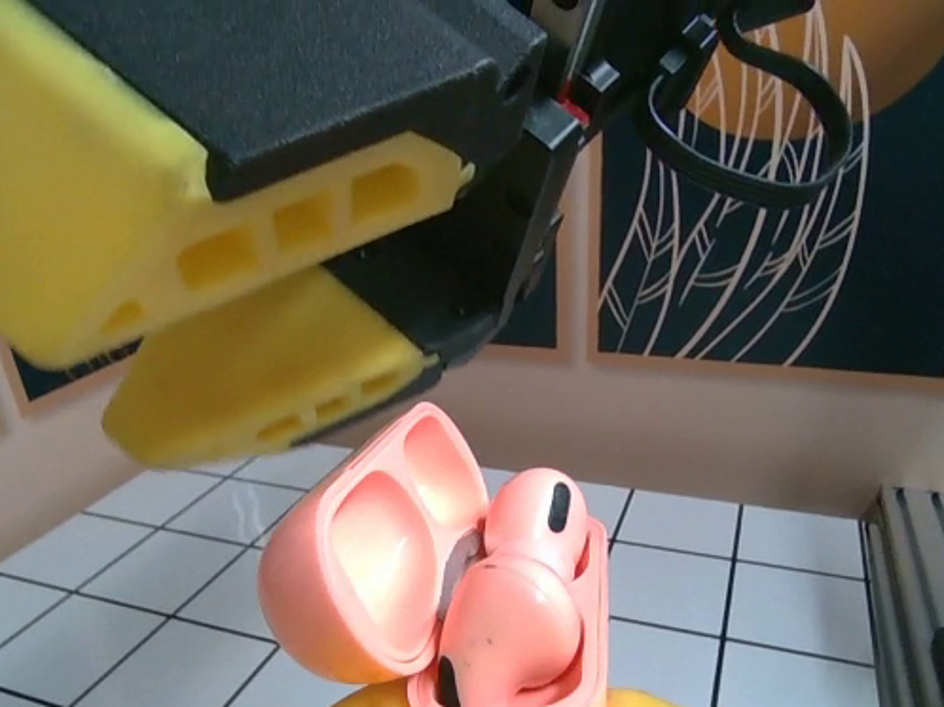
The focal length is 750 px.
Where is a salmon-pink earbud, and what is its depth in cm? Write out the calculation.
Position in the image: (512, 626)
Edges: (443, 631), (579, 640)
Size in pixels = sqrt((579 - 443)^2 + (640 - 631)^2) = 136 px
Actual size: about 1.5 cm
Distance from the camera = focal length * actual size / size in pixels = 750 * 1.5 / 136 = 8.3 cm
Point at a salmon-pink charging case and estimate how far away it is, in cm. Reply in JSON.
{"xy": [378, 634], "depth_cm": 7.6}
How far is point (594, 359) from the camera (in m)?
0.747
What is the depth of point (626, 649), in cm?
52.3
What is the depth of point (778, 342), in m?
0.681
